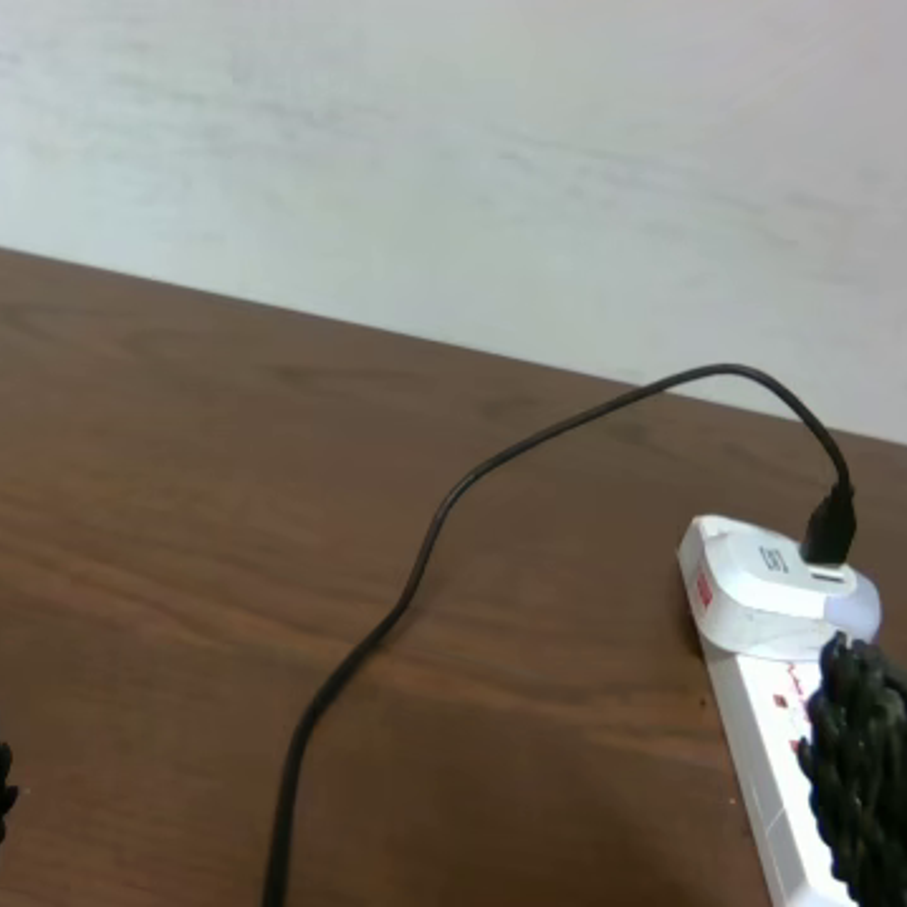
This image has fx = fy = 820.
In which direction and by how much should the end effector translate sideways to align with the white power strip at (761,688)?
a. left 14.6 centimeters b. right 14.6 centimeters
b. right 14.6 centimeters

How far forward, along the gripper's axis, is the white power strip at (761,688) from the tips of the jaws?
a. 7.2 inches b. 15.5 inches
a. 7.2 inches

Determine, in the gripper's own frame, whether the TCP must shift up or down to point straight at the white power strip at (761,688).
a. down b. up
a. down

